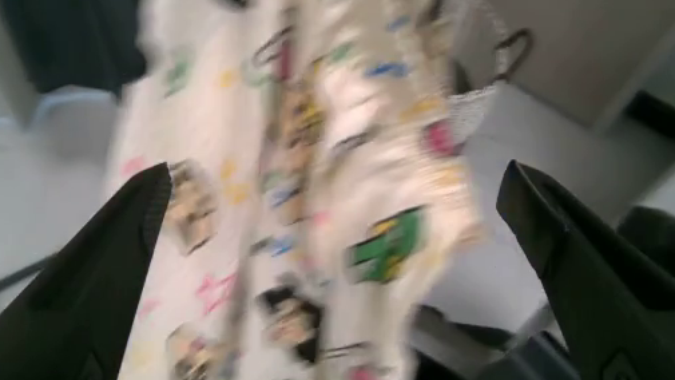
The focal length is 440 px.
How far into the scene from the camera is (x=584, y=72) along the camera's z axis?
4.895 feet

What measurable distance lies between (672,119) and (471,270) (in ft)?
3.549

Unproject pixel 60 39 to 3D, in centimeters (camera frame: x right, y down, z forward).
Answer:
(-45.0, -24.5, 66.6)

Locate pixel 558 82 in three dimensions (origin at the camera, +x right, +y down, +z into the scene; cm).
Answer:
(75.5, -37.1, 156.1)

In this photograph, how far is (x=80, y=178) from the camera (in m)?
1.060

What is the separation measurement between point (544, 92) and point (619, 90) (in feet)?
0.734

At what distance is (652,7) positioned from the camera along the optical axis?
1.299 metres

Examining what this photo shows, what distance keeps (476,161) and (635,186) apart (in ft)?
1.662

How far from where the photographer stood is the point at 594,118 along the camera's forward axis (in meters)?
1.548

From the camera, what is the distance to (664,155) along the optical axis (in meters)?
1.538

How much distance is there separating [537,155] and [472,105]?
74.2cm

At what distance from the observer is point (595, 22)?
4.603ft

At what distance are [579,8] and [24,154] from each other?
5.518ft

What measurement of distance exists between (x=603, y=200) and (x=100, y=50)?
1351mm

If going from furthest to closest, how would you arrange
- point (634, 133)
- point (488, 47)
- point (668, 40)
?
point (634, 133), point (668, 40), point (488, 47)

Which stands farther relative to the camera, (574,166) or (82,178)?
(574,166)

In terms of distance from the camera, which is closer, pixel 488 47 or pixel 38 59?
pixel 38 59

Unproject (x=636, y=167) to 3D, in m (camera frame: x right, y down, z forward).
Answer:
(0.956, -0.071, 1.472)

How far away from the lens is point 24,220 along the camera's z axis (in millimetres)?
963

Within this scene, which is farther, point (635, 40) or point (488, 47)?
point (635, 40)

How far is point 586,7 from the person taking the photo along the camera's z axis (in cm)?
139.9

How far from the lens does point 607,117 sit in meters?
1.523

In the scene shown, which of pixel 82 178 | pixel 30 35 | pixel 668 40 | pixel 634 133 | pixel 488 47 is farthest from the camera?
pixel 634 133
